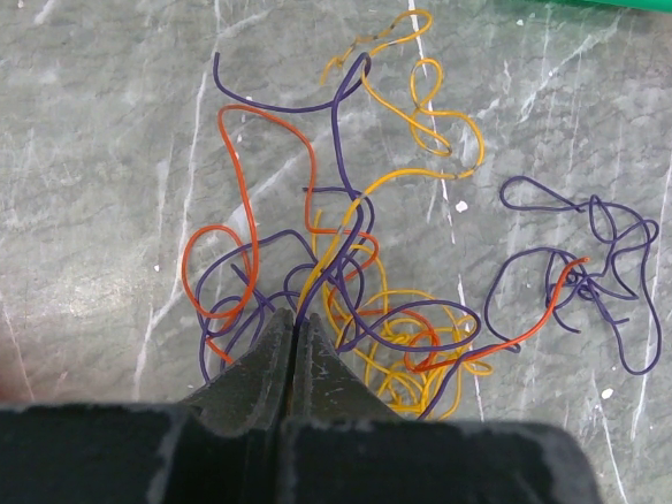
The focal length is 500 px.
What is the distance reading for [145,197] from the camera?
233 millimetres

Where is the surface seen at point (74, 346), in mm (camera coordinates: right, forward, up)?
(-118, 218, -43)

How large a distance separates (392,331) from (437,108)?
12.7 cm

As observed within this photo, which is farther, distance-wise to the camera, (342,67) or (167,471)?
(342,67)

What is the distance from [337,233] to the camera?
0.26 metres

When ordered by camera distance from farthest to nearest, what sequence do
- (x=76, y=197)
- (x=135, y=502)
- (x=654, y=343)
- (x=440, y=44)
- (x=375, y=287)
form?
1. (x=654, y=343)
2. (x=440, y=44)
3. (x=375, y=287)
4. (x=76, y=197)
5. (x=135, y=502)

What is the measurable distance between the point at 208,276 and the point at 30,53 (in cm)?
13.1

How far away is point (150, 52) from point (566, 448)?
25.8 cm

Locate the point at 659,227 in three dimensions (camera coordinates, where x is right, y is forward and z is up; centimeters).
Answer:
(20.4, 31.8, 1.6)

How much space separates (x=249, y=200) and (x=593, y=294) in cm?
20.9

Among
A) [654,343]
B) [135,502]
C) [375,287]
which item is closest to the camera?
[135,502]

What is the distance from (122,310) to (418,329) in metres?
0.15

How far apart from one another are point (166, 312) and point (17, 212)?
0.08 meters

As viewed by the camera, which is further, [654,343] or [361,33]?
[654,343]

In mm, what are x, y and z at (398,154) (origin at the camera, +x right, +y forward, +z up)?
(34, 272, 53)

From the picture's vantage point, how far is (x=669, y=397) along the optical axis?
0.31 m

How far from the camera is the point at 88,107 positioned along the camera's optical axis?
0.754 ft

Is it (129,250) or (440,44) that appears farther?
(440,44)

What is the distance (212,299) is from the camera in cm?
23.7

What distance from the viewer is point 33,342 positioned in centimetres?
21.4

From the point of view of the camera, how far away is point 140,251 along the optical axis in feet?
0.76

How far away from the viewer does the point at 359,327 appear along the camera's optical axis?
0.839ft

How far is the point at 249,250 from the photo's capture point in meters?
0.24
